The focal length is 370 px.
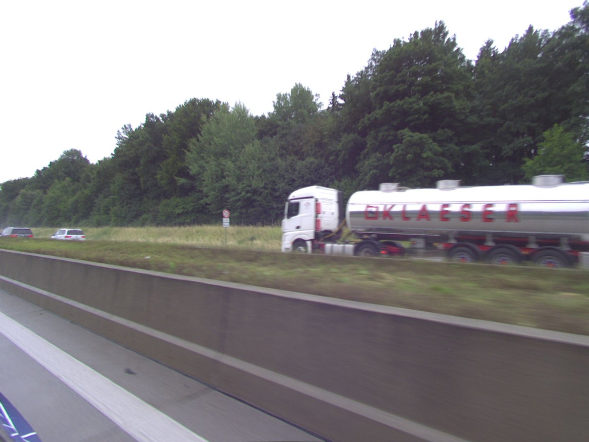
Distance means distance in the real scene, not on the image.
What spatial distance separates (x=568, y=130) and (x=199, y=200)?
56.6 metres

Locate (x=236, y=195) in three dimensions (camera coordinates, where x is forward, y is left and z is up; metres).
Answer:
(57.14, 9.03, 3.86)

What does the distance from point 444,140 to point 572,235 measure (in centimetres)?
3487

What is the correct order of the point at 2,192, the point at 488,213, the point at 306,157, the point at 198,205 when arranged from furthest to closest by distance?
the point at 198,205 > the point at 306,157 > the point at 2,192 > the point at 488,213

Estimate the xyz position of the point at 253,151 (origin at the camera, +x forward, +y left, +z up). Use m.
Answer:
(57.19, 6.36, 10.52)

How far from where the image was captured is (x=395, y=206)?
50.5 feet

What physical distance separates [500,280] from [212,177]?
58984mm

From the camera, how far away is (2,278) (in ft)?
29.1

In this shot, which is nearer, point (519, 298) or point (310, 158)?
point (519, 298)

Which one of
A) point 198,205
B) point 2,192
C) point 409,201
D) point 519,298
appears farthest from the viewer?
point 198,205

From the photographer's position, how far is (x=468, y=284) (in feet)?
11.9

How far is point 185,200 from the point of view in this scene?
6927cm

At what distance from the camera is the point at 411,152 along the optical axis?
38.1m

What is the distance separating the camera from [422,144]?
126ft

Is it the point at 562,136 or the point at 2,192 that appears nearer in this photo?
the point at 2,192

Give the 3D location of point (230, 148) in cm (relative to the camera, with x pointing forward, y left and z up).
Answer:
(5969, 1049, 1140)

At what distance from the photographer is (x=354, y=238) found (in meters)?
17.0

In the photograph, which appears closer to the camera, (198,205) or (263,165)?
(263,165)

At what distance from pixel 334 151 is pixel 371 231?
128 feet

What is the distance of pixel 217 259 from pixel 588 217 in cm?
1142

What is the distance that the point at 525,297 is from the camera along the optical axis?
9.82 ft

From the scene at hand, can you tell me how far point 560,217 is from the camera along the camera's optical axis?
465 inches

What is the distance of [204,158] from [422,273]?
63469mm
